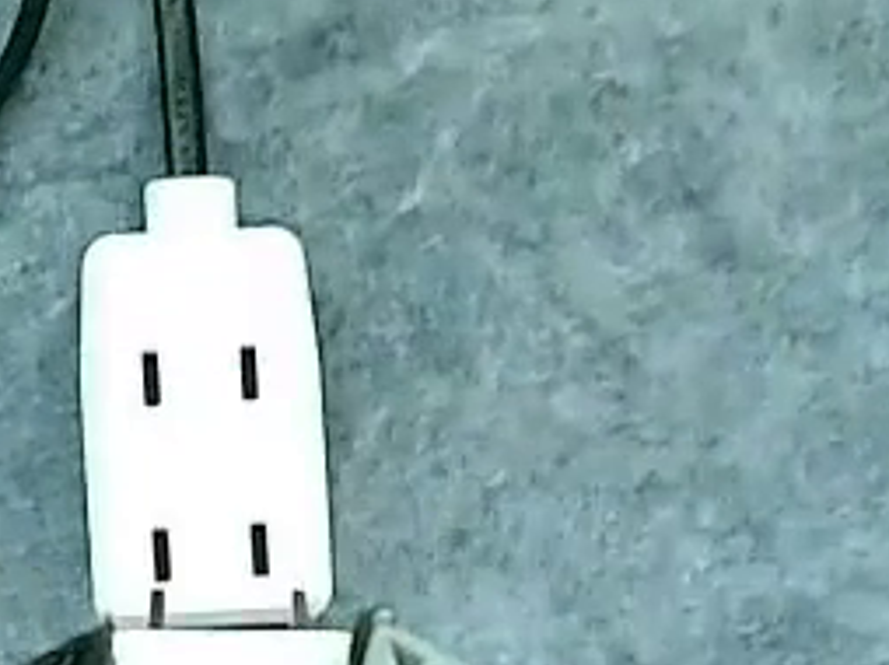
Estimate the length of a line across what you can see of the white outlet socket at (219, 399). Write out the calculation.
True size ≈ 2.9 cm
Opposite edges: (83, 406), (324, 394)
Apparent size = √((324 − 83)² + (406 − 394)²) = 241 px
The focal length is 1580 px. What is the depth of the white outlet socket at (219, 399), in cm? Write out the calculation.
Distance from the camera = focal length × true size / apparent size = 1580 × 2.9 / 241 = 19.0 cm
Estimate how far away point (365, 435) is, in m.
0.211
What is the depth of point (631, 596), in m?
0.213
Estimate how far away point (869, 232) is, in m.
0.210
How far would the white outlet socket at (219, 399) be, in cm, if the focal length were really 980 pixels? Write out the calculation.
Distance from the camera = focal length × true size / apparent size = 980 × 2.9 / 241 = 11.8 cm
